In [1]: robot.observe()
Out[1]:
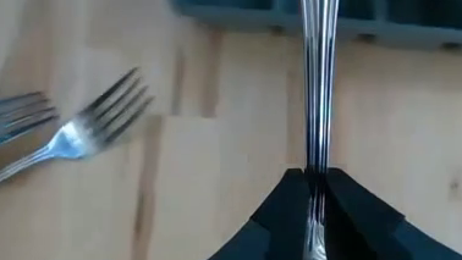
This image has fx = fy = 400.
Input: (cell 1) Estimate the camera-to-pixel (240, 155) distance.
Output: 9.7 inches
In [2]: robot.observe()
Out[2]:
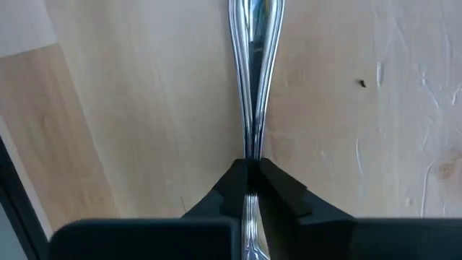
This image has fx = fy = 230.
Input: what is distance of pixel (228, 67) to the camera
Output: 3.7 inches
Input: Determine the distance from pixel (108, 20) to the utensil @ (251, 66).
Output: 2.5 inches
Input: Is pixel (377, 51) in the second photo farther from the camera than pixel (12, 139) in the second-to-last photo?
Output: no
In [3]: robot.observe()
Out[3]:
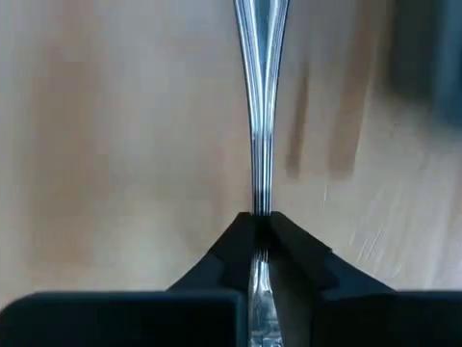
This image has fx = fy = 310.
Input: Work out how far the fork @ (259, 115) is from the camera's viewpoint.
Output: 4.1 inches
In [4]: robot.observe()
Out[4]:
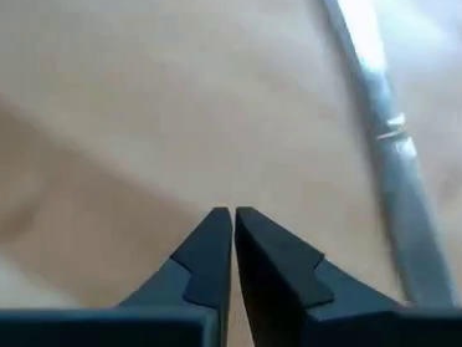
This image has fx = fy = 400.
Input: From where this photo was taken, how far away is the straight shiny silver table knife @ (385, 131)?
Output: 6.5 inches
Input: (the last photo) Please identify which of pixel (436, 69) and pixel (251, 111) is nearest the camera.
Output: pixel (251, 111)
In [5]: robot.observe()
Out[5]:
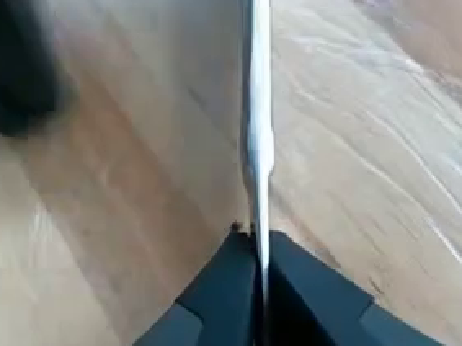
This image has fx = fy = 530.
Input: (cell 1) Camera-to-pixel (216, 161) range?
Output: 9.7 inches
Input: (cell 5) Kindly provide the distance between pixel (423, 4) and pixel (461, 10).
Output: 0.3 inches
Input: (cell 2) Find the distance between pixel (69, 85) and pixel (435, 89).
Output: 6.0 inches
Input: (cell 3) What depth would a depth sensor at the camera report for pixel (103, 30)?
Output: 4.5 inches
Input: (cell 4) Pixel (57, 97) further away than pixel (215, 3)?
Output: no
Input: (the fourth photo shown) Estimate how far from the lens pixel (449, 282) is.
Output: 6.2 inches
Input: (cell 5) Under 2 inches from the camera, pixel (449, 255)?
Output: no
